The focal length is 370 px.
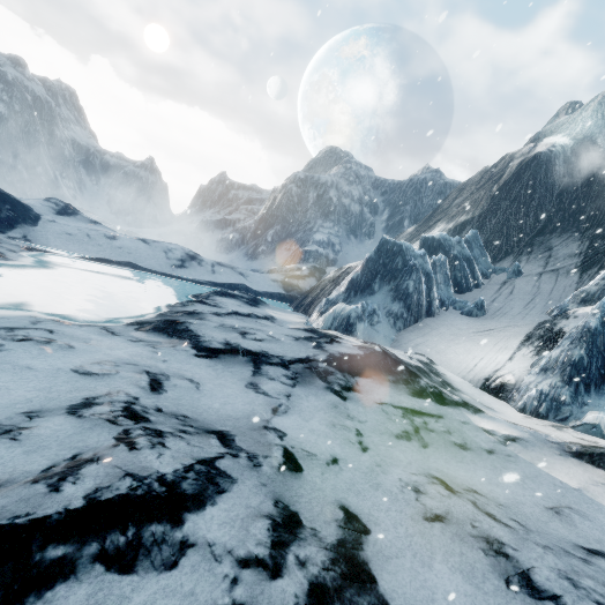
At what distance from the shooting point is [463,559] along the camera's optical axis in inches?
196

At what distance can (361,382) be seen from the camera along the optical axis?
11516 millimetres

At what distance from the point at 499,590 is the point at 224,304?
66.1ft

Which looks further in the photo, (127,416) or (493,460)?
(493,460)

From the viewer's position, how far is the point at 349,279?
89.8ft

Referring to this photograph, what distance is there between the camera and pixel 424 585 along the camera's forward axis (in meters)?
4.41

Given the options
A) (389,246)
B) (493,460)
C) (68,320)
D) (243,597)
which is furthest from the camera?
(389,246)

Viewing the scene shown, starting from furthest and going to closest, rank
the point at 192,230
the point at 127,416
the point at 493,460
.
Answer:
1. the point at 192,230
2. the point at 493,460
3. the point at 127,416

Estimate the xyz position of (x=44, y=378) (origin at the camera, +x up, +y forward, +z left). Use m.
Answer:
(-1.42, 7.17, 4.80)

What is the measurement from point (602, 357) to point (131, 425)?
19.1 m

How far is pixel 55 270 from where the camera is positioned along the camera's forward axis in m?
23.1

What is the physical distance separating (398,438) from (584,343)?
13283 millimetres

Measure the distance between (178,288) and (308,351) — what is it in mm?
20883

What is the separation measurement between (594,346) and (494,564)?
50.7 feet

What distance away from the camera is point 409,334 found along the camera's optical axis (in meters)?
22.7

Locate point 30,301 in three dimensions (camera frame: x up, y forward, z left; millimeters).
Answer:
(3, 14896, 10425)

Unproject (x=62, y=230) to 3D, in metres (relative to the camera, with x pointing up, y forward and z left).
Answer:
(6.79, 36.63, 22.58)

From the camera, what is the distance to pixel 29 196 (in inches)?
2709

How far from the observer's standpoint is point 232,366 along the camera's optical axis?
35.0 feet

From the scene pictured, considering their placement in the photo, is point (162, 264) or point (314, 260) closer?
point (162, 264)

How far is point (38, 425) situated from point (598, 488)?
1140 cm

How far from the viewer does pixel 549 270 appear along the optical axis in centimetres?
3077
